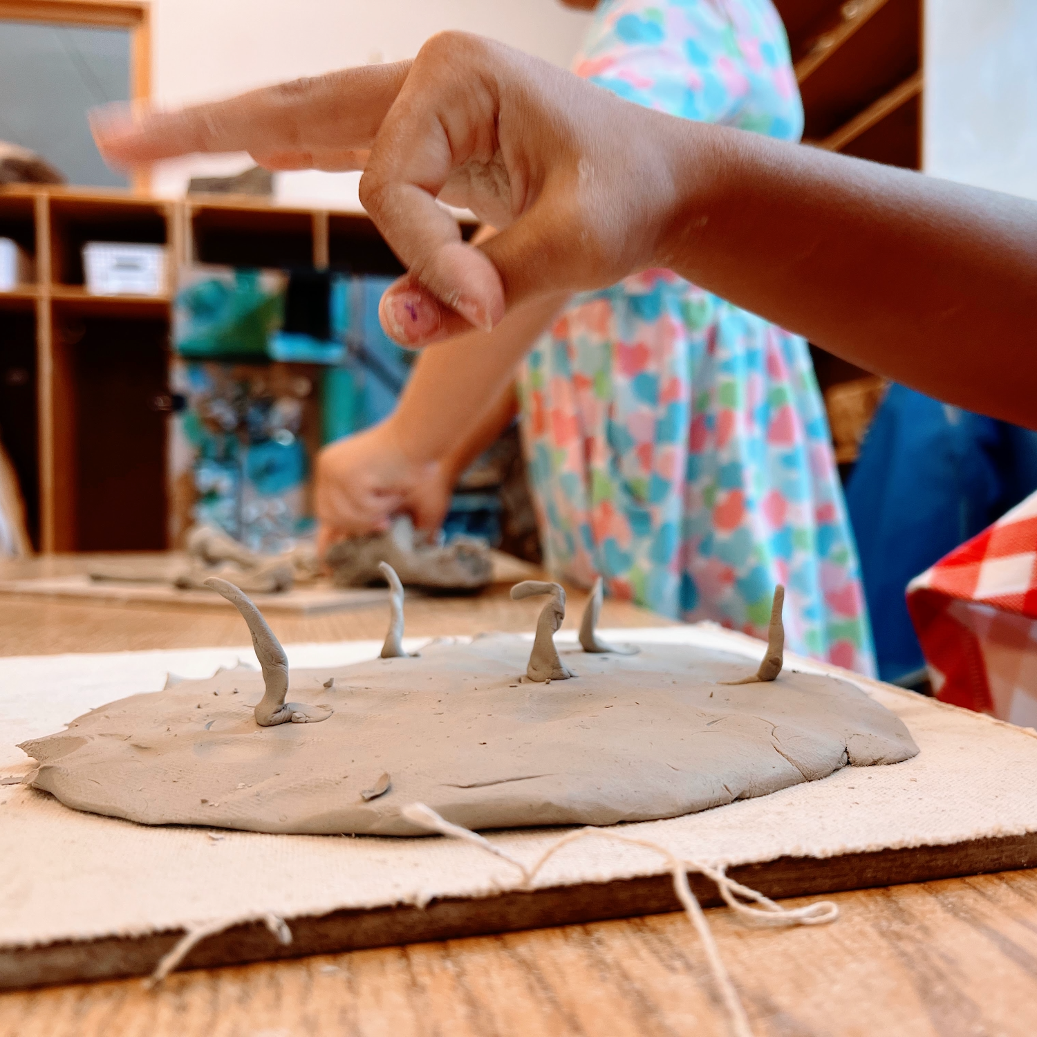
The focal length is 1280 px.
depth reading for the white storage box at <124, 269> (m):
3.0
